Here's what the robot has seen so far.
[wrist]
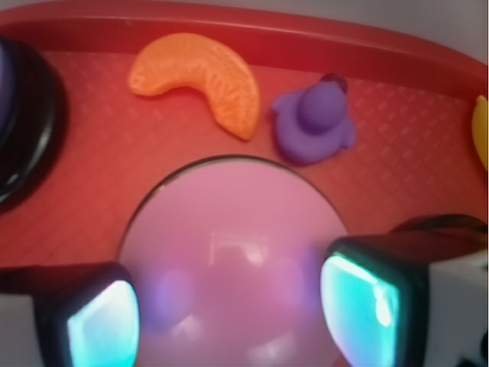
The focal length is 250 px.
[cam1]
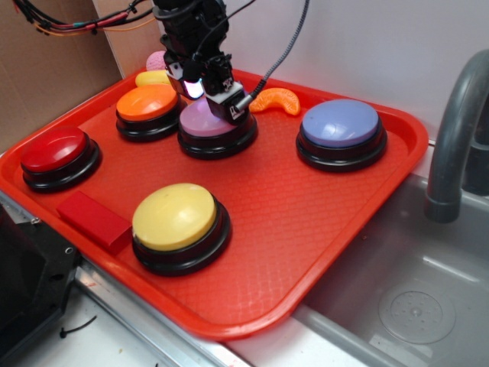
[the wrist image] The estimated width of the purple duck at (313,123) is 3 centimeters.
